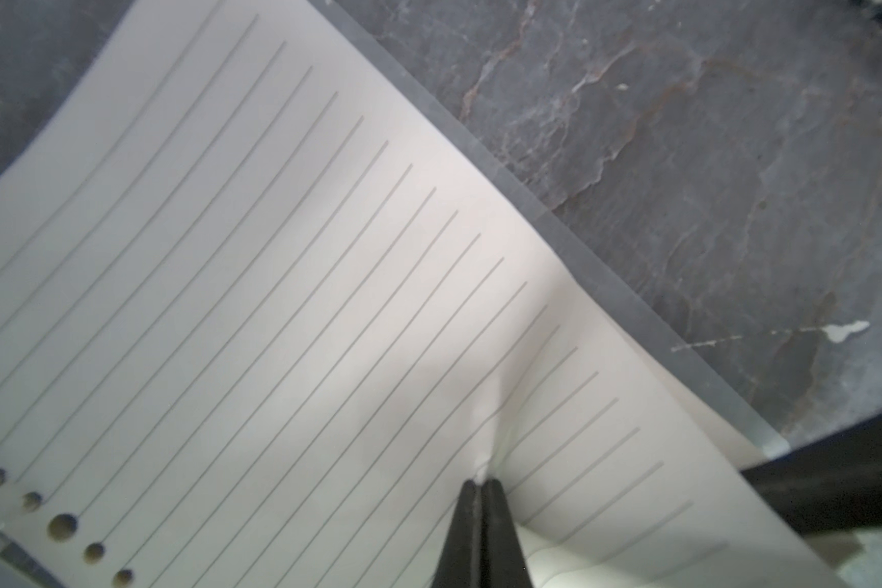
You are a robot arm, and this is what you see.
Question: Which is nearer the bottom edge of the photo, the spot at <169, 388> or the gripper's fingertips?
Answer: the gripper's fingertips

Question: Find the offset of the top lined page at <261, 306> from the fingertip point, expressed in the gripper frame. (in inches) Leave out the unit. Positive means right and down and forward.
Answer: -2.3, -1.8, 0.6

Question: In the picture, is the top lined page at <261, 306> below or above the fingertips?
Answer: above

